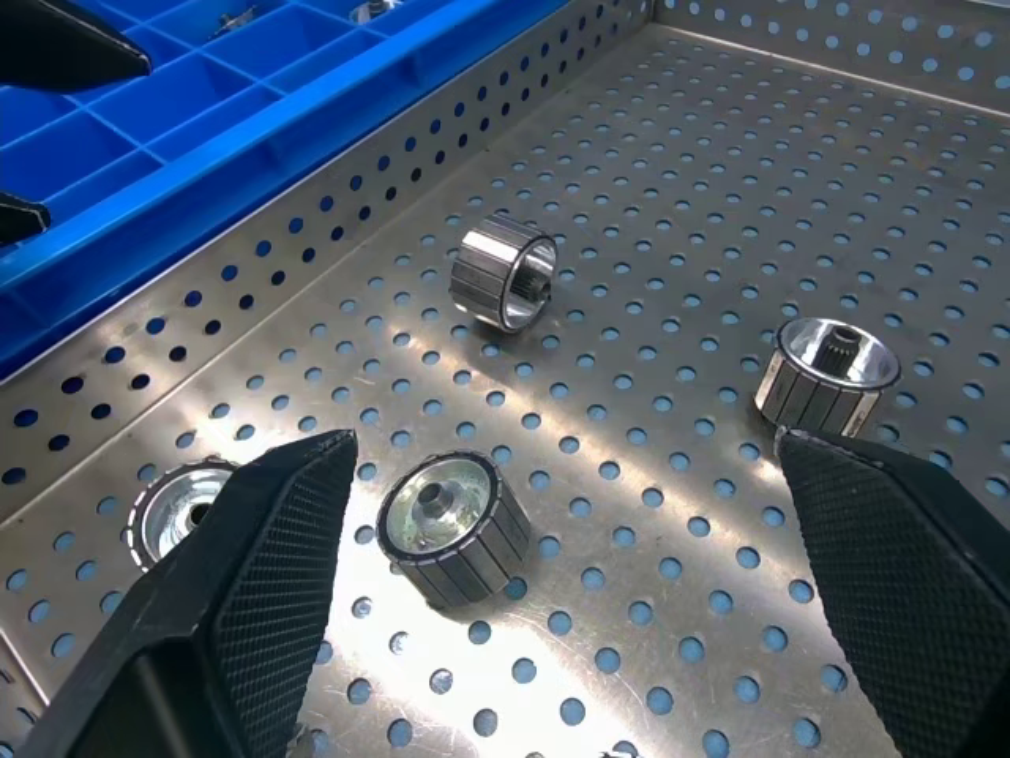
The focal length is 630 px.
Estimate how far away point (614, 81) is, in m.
0.345
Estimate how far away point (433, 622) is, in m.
0.180
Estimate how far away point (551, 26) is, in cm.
31.1
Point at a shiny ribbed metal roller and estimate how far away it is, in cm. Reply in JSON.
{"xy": [453, 528], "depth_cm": 16.3}
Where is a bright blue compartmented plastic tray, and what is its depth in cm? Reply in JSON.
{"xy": [120, 149], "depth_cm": 27.5}
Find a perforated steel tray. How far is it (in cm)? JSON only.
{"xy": [723, 190], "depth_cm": 28.4}
